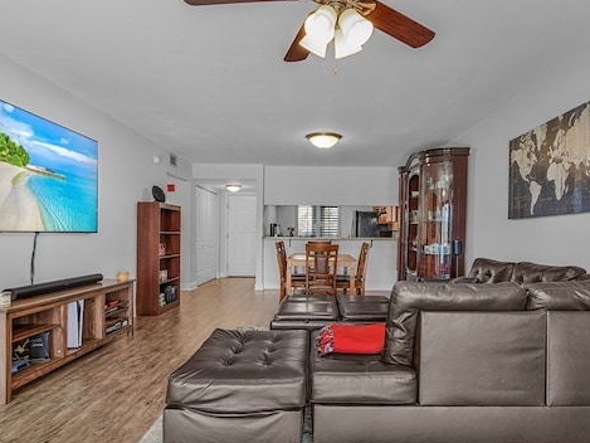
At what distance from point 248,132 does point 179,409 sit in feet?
14.0

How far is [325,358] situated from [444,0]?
209 cm

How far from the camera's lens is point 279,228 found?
870 cm

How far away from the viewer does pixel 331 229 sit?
857cm

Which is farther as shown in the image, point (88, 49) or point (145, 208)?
point (145, 208)

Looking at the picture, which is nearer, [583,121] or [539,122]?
[583,121]

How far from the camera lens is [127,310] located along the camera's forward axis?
452 cm

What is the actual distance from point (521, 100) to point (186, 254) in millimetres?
6131

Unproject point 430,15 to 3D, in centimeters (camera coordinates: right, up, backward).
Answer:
(83, 125, -254)

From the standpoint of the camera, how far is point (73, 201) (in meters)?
4.08

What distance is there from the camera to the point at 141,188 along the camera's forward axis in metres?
5.80

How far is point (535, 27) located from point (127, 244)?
4.83 metres

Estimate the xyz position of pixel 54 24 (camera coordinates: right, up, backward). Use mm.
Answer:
(-1545, 1268, -2807)

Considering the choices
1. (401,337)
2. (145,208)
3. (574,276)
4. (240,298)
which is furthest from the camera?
(240,298)

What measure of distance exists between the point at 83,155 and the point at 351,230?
5347 millimetres

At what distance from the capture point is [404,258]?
6674 millimetres

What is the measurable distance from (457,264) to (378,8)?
12.7 ft

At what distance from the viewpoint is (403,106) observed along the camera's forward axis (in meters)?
4.36

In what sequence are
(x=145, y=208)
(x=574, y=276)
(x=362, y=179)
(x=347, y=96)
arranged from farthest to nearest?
(x=362, y=179) > (x=145, y=208) > (x=347, y=96) > (x=574, y=276)

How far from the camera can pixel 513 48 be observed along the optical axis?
2946 mm

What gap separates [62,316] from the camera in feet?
10.9

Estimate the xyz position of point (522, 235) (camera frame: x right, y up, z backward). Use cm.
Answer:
(212, -14, -379)

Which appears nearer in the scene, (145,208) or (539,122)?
(539,122)
